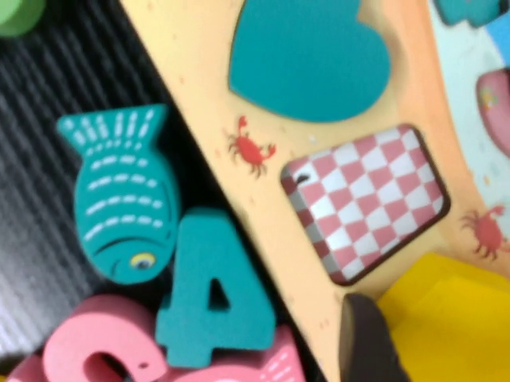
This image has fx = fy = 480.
> Where along the depth axis is the teal fish, counting from the camera?
(A) 0.060 meters
(B) 0.105 meters
(C) 0.034 meters
B
> How much jaw opening does the teal fish require?
(A) 0.023 meters
(B) 0.011 meters
A
> Sanity check: how long is the teal fish really?
(A) 0.084 meters
(B) 0.389 meters
(C) 0.181 meters
(D) 0.039 meters
D
> How far into the scene is the teal heart, counting from the camera?
(A) 0.796 meters
(B) 0.105 meters
(C) 0.405 meters
(D) 0.207 meters
B
> The teal heart seen at (307, 52) to the teal fish seen at (119, 200), how far?
(A) 0.085 meters
(B) 0.052 meters
B
